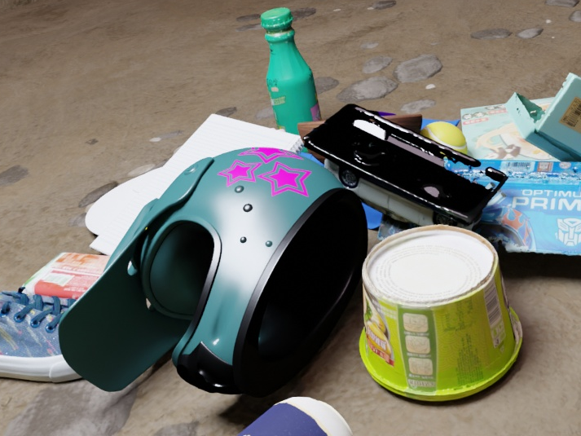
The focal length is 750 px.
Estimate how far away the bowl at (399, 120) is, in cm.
88.3
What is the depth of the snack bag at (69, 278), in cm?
85.0
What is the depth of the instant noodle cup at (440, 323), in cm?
66.0
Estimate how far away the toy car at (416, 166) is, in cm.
75.5
